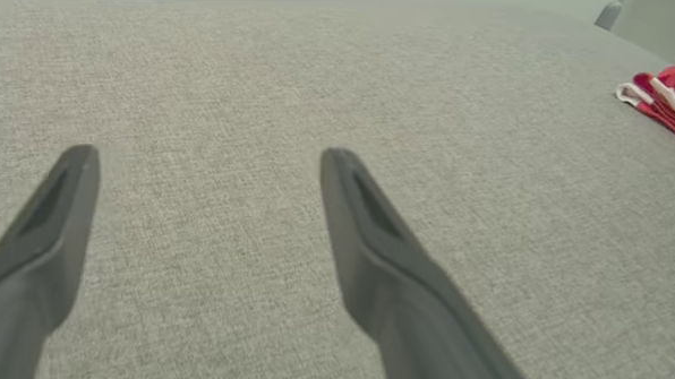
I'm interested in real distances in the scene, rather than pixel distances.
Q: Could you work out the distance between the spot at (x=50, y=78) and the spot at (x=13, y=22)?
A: approximately 7.7 cm
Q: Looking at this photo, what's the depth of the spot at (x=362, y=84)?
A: approximately 32.7 cm
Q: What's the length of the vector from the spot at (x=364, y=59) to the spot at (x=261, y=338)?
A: approximately 22.5 cm
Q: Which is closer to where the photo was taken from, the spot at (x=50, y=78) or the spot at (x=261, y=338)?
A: the spot at (x=261, y=338)
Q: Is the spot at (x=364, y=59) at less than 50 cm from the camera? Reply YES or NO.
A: YES
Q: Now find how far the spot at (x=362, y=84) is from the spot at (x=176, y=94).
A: approximately 11.4 cm
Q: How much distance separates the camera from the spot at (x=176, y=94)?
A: approximately 26.1 cm
